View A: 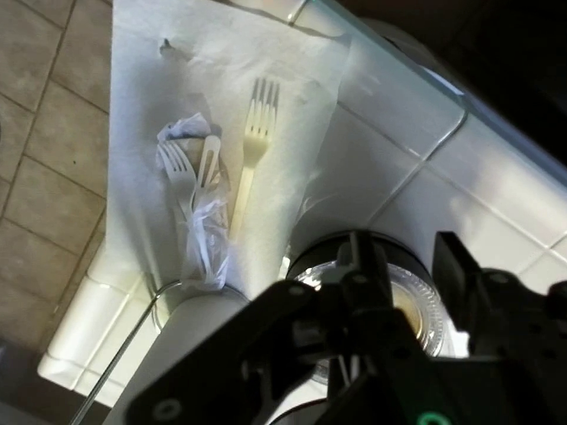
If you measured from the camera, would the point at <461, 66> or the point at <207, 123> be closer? point at <207, 123>
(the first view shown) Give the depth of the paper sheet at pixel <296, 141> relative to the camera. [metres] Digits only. 0.369
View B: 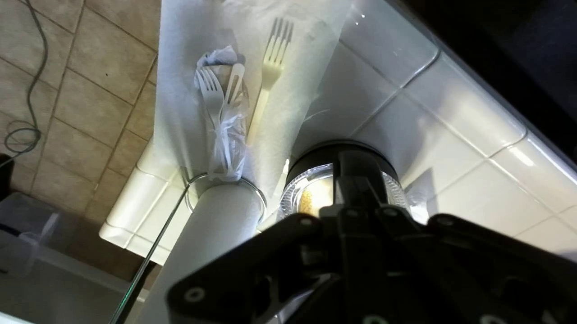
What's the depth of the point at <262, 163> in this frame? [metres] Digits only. 0.446
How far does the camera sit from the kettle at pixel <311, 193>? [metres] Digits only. 0.399
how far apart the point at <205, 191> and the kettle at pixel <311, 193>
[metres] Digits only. 0.172
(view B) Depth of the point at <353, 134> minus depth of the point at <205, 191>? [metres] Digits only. -0.074
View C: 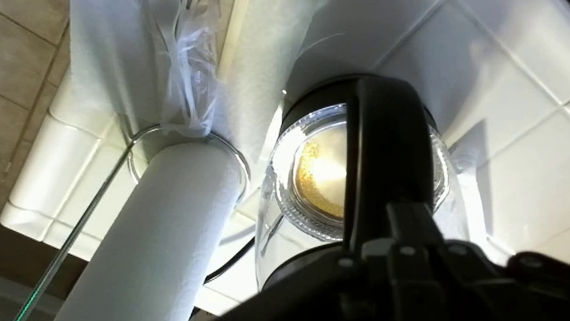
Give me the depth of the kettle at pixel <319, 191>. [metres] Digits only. 0.380
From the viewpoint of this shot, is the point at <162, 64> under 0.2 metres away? no
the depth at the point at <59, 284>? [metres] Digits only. 2.036
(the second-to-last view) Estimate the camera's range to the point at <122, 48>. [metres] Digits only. 1.302
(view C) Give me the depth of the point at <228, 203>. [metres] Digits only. 0.426
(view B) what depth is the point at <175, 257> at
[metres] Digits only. 0.381
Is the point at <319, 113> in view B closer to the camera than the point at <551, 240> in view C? yes
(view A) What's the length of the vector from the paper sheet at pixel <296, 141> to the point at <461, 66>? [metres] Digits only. 0.918
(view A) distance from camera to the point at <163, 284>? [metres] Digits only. 0.477
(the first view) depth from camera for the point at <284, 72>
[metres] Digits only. 0.344
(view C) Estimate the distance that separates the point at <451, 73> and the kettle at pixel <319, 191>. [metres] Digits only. 0.151
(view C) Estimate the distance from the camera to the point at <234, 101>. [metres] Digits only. 0.403
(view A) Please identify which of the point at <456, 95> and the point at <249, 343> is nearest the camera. point at <249, 343>
